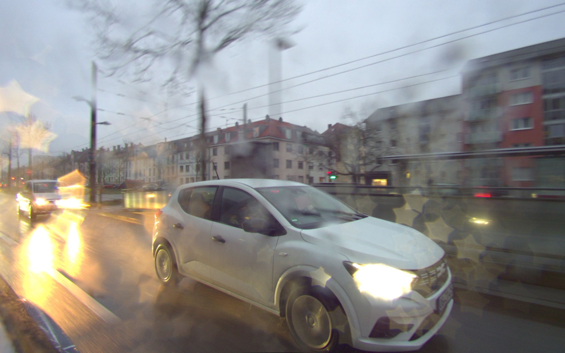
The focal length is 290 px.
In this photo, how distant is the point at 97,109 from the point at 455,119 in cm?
4177

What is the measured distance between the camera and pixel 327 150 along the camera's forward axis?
106 ft

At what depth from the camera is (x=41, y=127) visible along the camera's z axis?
3574 cm

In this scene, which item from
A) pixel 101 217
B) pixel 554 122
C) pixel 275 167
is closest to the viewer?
pixel 275 167

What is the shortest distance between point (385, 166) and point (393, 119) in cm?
708

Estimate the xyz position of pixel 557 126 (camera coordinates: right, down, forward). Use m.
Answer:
(31.84, -5.39, 33.42)

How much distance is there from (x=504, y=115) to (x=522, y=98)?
2229mm

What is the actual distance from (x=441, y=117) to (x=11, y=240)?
4620cm

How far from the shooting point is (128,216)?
11.2 m

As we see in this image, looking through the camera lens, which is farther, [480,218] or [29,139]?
[29,139]

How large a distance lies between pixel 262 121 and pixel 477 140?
1527 inches

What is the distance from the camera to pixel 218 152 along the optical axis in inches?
2495

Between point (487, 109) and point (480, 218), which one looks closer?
point (480, 218)

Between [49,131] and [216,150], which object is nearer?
[49,131]

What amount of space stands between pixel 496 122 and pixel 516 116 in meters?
2.23

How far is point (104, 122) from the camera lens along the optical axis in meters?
17.9

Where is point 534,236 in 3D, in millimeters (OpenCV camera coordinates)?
(3238, 752, 3707)

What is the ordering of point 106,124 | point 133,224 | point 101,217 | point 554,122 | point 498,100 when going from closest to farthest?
point 133,224 → point 101,217 → point 106,124 → point 554,122 → point 498,100

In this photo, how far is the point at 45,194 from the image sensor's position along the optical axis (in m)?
13.0

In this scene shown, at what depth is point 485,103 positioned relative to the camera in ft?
112

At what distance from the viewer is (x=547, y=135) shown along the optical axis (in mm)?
34001

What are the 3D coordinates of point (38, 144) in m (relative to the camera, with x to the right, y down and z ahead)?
(-29.56, -3.70, 36.20)

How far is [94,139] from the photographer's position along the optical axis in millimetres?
17488
